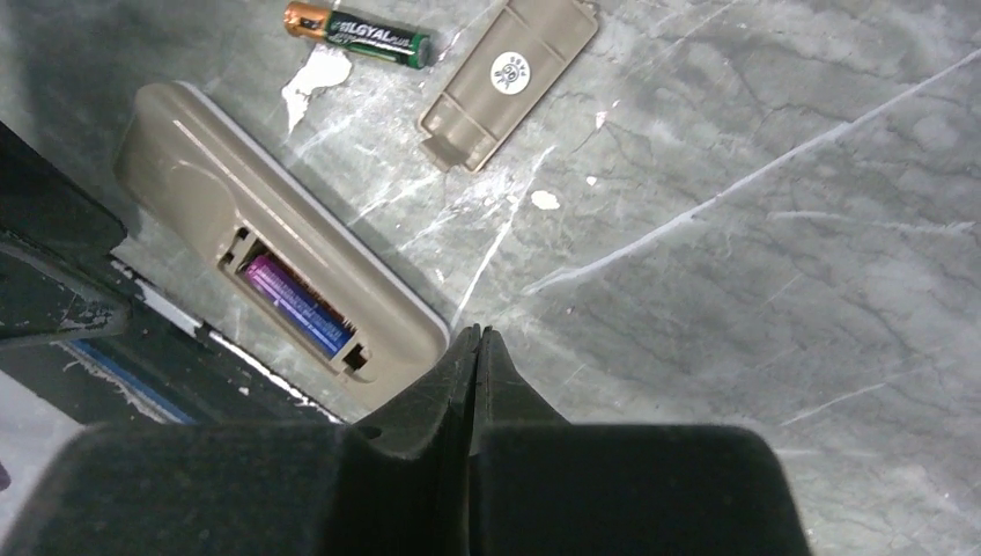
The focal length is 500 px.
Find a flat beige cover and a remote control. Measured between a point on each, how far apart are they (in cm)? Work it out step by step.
Flat beige cover: pixel (509, 81), depth: about 14.2 cm
Remote control: pixel (197, 185), depth: about 16.6 cm
Offset across the image: about 10.7 cm
Depth offset = 16.6 - 14.2 = 2.4 cm
Distance = sqrt(offset across the image^2 + depth offset^2) = sqrt(10.7^2 + 2.4^2) = 11.0 cm
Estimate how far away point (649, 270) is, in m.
0.154
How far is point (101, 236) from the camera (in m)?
0.199
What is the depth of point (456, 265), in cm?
17.2
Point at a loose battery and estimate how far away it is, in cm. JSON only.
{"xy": [359, 37], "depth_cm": 14.1}
